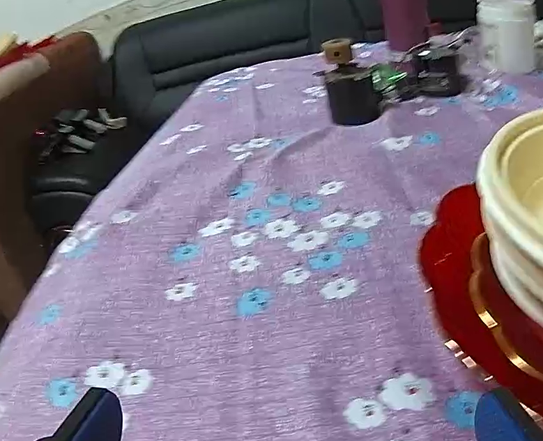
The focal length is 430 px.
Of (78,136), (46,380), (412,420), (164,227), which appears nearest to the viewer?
(412,420)

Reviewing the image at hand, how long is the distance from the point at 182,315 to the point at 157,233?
0.328 feet

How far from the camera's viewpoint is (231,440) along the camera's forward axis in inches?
7.36

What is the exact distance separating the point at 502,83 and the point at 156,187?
404 millimetres

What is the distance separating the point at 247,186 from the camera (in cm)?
38.4

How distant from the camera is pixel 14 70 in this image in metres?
1.245

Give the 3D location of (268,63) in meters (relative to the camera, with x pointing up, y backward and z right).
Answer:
(0.287, -0.747, -0.008)

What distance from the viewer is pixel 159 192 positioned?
0.401 meters

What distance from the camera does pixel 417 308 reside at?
0.231m

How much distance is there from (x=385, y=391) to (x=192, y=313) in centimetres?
13.5

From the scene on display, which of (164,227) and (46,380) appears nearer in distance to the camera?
(46,380)

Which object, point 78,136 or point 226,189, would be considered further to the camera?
point 78,136

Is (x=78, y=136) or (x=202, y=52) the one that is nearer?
(x=78, y=136)

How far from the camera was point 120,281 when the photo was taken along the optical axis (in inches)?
12.01

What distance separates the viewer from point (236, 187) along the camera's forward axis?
0.389 metres

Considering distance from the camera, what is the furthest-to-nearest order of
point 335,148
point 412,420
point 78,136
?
point 78,136, point 335,148, point 412,420

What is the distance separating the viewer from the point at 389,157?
377 mm

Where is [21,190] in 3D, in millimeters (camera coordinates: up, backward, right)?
(119, -1258, -835)

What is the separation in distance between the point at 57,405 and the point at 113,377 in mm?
41

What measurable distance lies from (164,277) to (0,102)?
124.5 cm

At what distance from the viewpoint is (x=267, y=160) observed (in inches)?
16.17

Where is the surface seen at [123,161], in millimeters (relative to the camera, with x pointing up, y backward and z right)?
(209, -1397, -506)

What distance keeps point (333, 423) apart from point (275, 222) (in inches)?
7.03
